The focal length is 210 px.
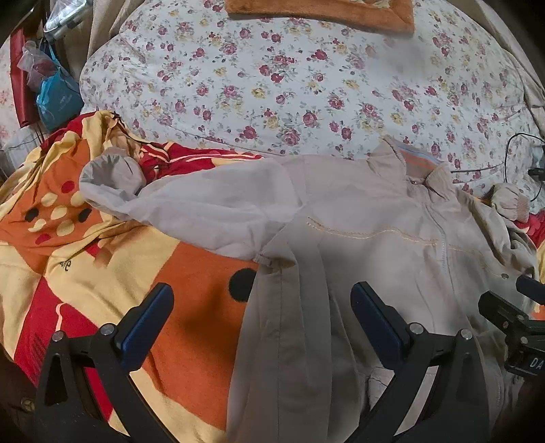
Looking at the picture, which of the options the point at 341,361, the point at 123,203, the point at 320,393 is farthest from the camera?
the point at 123,203

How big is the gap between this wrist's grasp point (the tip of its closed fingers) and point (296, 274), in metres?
0.029

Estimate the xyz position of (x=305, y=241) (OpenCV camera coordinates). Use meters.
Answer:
(0.037, 0.016, 0.179)

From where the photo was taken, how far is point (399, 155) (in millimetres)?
289

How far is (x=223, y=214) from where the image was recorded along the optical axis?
16.6 cm

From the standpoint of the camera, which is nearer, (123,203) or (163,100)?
(123,203)

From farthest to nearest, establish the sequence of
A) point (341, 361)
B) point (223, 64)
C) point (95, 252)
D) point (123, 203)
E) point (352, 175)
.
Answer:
point (223, 64) → point (352, 175) → point (95, 252) → point (123, 203) → point (341, 361)

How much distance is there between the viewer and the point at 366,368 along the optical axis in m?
0.109

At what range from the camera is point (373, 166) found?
30.0 cm

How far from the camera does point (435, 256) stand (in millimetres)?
177

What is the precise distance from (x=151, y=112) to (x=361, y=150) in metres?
0.439

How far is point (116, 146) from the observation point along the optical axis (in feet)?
1.114

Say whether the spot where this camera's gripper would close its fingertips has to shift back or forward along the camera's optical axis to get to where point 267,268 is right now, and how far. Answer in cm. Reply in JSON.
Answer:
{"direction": "forward", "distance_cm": 3.3}

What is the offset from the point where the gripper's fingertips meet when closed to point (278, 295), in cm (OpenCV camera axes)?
(1.1, 1.5, 0.9)

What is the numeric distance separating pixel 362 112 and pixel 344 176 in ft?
0.445

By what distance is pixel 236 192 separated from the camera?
0.204m

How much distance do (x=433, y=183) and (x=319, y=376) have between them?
0.345 m

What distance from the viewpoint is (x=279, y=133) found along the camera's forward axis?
0.343 meters

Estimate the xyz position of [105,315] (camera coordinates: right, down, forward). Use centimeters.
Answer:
(-14.6, 8.6, 14.1)

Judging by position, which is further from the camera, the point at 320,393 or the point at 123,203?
the point at 123,203

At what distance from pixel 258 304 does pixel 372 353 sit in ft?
0.314

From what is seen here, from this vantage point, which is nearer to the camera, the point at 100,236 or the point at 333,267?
the point at 333,267

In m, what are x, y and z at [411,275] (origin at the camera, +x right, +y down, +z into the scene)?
(0.140, 0.049, 0.157)

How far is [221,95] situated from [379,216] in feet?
1.119

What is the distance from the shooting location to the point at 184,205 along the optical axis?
0.158m

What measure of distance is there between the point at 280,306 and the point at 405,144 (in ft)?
1.144

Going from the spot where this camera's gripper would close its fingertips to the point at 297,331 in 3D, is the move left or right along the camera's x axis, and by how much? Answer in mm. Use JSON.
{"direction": "right", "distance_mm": 22}
